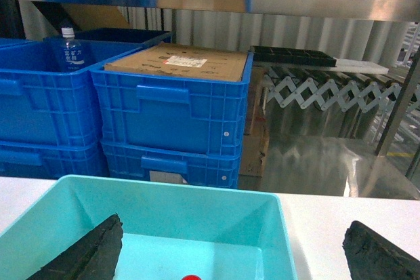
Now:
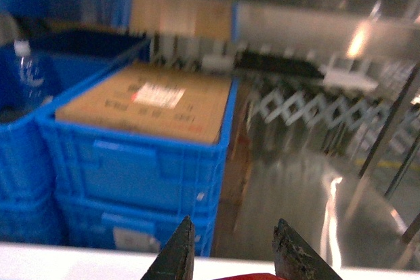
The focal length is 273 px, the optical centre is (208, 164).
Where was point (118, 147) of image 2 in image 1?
[157, 88]
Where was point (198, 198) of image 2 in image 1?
[225, 135]
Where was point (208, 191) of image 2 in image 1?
[234, 128]
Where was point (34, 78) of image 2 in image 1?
[77, 59]
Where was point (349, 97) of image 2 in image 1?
[360, 80]
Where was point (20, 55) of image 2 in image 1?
[66, 40]
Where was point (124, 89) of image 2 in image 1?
[156, 58]
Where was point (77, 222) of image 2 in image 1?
[119, 169]
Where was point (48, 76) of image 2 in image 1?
[87, 58]
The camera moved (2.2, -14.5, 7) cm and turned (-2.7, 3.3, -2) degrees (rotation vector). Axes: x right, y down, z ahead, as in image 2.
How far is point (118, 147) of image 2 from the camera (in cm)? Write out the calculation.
Match in image 1: (157, 88)
Lens distortion: small
Without the rotation = (157, 88) rotated by (2.7, -3.3, 2) degrees = (143, 71)
Shift in y = 71 − 147 = -76 px
Pixels from centre = 71 − 164 = -93 px
Depth = (focal length × move down − pixels from centre × move ahead) ÷ shift = (273 × (-14.5) − (-93) × 7) ÷ (-76) = (-3958.5 − (-651)) ÷ (-76) = -3307.5 ÷ (-76) = 43.5 cm
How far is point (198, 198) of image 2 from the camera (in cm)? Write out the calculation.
Match in image 1: (225, 135)
Lens distortion: small
Without the rotation = (225, 135) rotated by (2.7, -3.3, 2) degrees = (211, 122)
Shift in y = 122 − 198 = -76 px
Pixels from centre = 122 − 164 = -42 px
Depth = (focal length × move down − pixels from centre × move ahead) ÷ shift = (273 × (-14.5) − (-42) × 7) ÷ (-76) = (-3958.5 − (-294)) ÷ (-76) = -3664.5 ÷ (-76) = 48.2 cm
